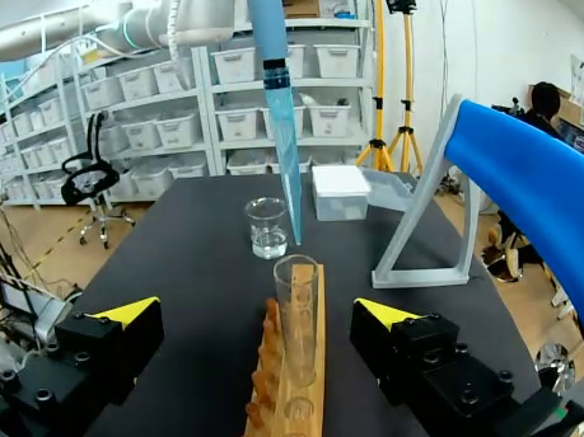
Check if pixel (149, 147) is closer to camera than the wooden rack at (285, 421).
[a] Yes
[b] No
b
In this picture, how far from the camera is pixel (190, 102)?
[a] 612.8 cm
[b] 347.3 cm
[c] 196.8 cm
c
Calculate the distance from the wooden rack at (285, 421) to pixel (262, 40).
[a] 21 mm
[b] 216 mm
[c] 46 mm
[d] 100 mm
b
